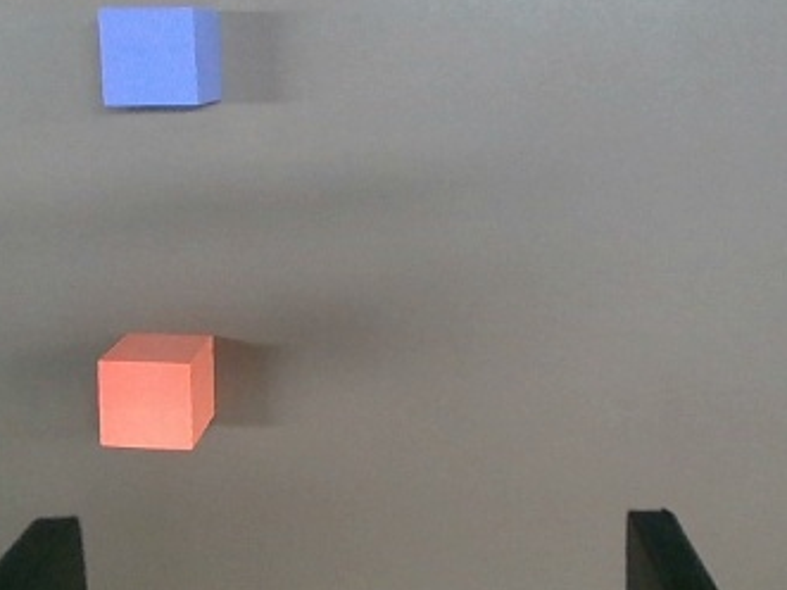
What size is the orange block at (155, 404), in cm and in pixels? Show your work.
Real size ~ 7.8 cm
Opposite edges: (155, 334), (155, 448)
Apparent size = 448 - 334 = 114 px
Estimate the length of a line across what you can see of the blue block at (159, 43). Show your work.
Real size ~ 6.0 cm
Opposite edges: (159, 8), (159, 105)
Apparent size = 105 - 8 = 97 px
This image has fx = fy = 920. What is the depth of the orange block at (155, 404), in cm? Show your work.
Distance from the camera = focal length * real size / apparent size = 920 * 7.8 / 114 = 62.9 cm
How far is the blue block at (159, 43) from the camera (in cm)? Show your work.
Distance from the camera = focal length * real size / apparent size = 920 * 6.0 / 97 = 56.9 cm
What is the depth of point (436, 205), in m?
0.638
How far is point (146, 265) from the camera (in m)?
0.652
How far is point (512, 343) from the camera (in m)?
0.653
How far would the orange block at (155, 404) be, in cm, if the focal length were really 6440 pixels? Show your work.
Distance from the camera = focal length * real size / apparent size = 6440 * 7.8 / 114 = 440.6 cm
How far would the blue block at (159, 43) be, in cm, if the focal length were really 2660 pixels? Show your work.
Distance from the camera = focal length * real size / apparent size = 2660 * 6.0 / 97 = 164.5 cm
